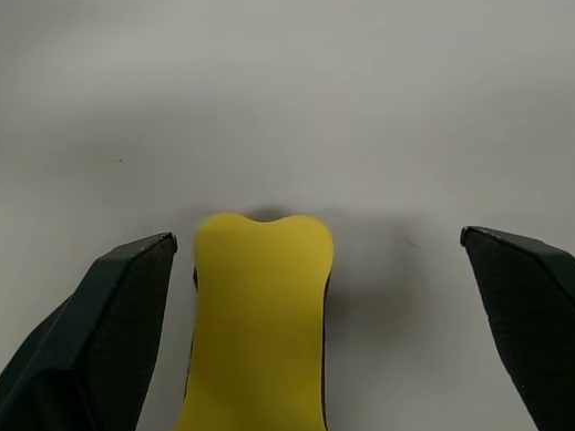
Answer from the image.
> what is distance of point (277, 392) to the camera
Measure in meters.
0.097 meters
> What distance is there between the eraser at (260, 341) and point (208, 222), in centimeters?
3.4 centimeters
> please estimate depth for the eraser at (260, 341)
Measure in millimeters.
103 millimeters
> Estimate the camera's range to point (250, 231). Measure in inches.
4.5 inches
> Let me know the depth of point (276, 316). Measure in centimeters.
10.6 centimeters
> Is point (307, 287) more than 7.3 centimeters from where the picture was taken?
yes
